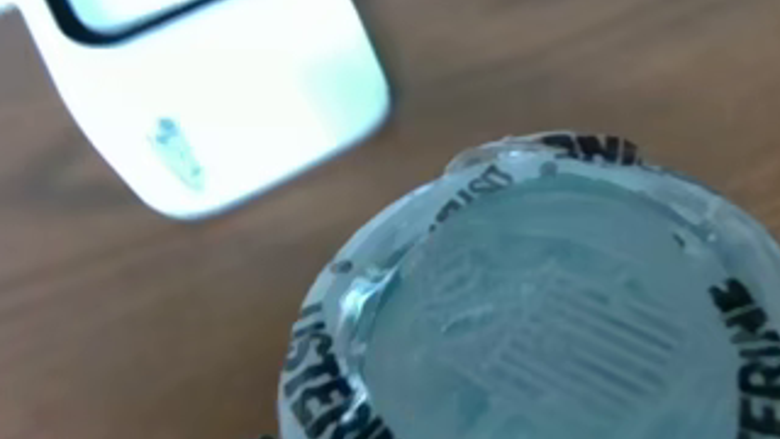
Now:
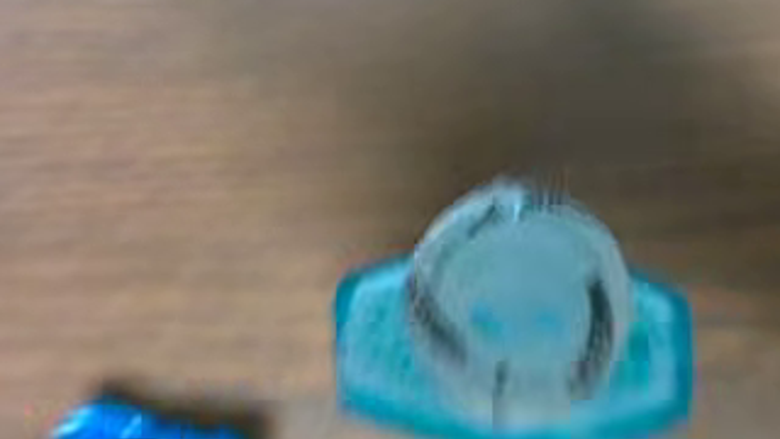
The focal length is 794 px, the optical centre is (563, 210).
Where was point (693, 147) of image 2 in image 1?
hidden
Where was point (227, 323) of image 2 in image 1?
out of view
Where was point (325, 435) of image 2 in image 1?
out of view
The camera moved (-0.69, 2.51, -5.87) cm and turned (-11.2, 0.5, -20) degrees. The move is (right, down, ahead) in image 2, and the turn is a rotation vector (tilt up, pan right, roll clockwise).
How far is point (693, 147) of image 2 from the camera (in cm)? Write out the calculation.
Match in image 1: hidden, so can't triangulate
Depth by eye ≈ 30.9 cm
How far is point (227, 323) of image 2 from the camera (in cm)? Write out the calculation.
Match in image 1: out of view, so can't triangulate
Depth by eye ≈ 27.5 cm
